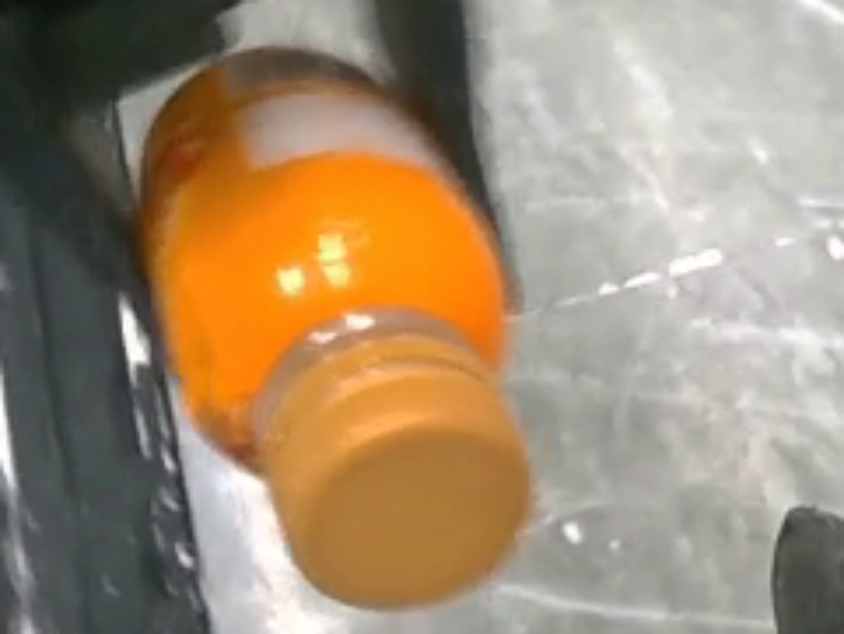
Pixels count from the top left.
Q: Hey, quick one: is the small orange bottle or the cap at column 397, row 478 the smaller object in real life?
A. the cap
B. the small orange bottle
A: A
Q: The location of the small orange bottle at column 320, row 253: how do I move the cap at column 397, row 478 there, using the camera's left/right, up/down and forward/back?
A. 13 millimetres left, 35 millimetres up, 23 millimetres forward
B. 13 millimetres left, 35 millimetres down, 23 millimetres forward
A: A
